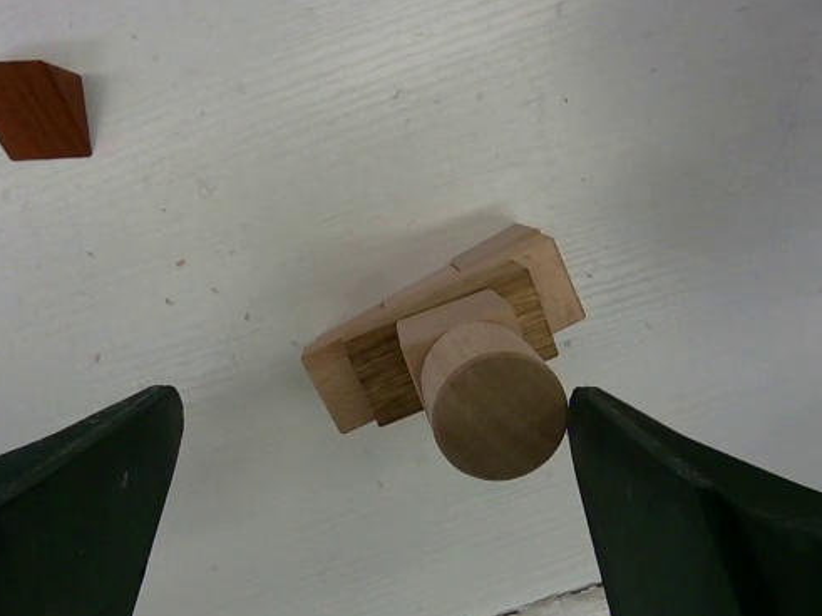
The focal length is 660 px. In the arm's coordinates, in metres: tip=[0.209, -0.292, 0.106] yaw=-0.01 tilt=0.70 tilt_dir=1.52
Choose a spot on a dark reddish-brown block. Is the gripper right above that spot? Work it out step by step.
Dark reddish-brown block: pixel (22, 107)
Going straight down, the gripper lands at: (368, 381)
Offset right in the image ≈ -0.116 m
Offset up in the image ≈ 0.085 m
Image right, in the arm's axes = (cos(yaw), sin(yaw)) = (cos(-0.01), sin(-0.01)) = (1.000, -0.010)
Image up, in the arm's axes = (-sin(yaw), cos(yaw)) = (0.010, 1.000)
Move = offset right × image right + offset up × image up = -0.116 × (1.000, -0.010) + 0.085 × (0.010, 1.000) = (-0.115, 0.086) m
Goal = tip + move = (0.209, -0.292) + (-0.115, 0.086) = (0.094, -0.206) m
Length of the move = √((-0.115)² + 0.086²) = 0.144 m
Lined up (within 0.02 m)? 0.144 ≥ 0.02, so no
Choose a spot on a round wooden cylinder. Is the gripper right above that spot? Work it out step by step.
Round wooden cylinder: pixel (494, 407)
Going straight down, the gripper lands at: (368, 381)
Offset right in the image ≈ 0.026 m
Offset up in the image ≈ 0.009 m (measured parallel to the ground, though from here the point appears below the landing spot)
Image right, in the arm's axes = (cos(yaw), sin(yaw)) = (cos(-0.01), sin(-0.01)) = (1.000, -0.010)
Image up, in the arm's axes = (-sin(yaw), cos(yaw)) = (0.010, 1.000)
Move = offset right × image right + offset up × image up = 0.026 × (1.000, -0.010) + 0.009 × (0.010, 1.000) = (0.026, 0.009) m
Goal = tip + move = (0.209, -0.292) + (0.026, 0.009) = (0.235, -0.283) m
Length of the move = √(0.026² + 0.009²) = 0.028 m
Lined up (within 0.02 m)? 0.028 ≥ 0.02, so no
